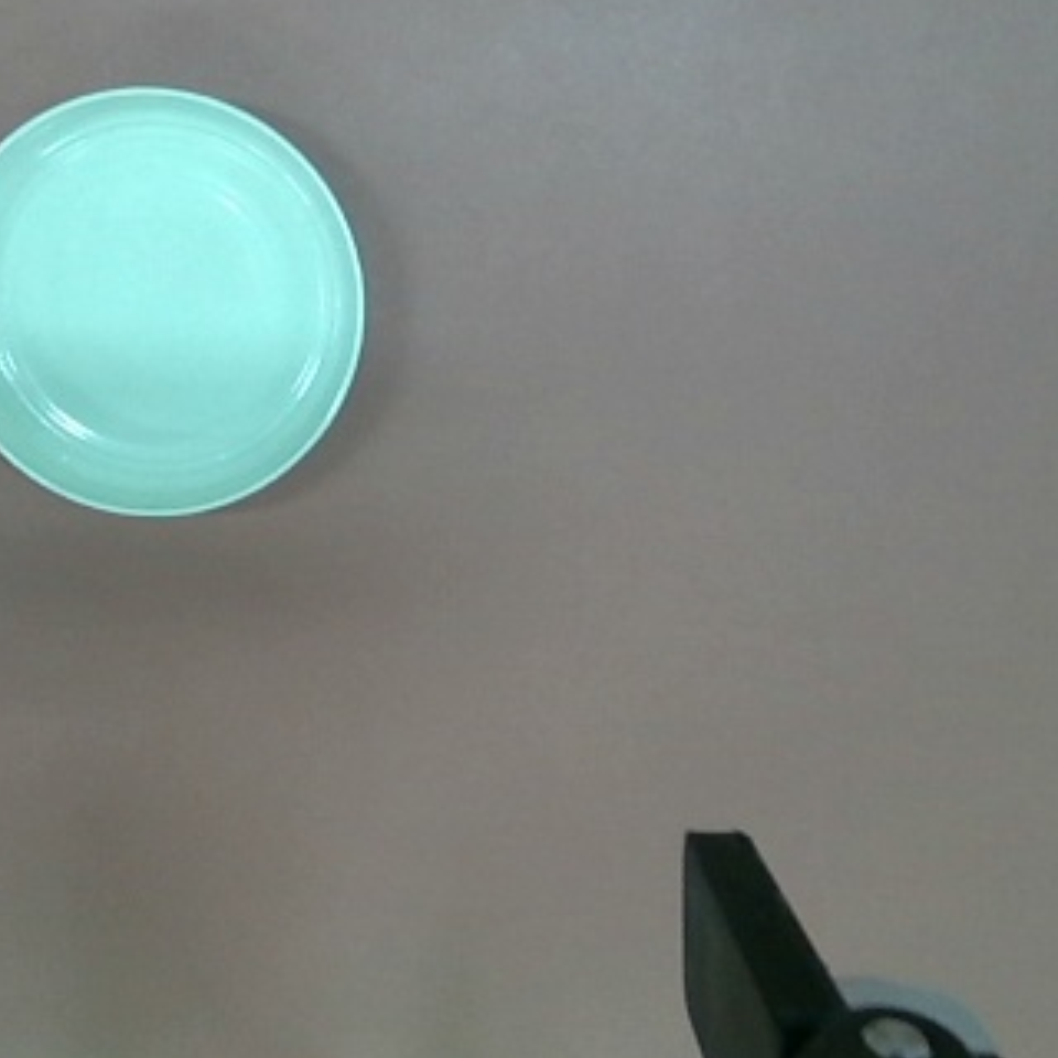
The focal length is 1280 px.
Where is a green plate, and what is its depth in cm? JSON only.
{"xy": [147, 302], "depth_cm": 61.1}
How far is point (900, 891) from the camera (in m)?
0.66
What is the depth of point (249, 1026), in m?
0.68
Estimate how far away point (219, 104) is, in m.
0.58
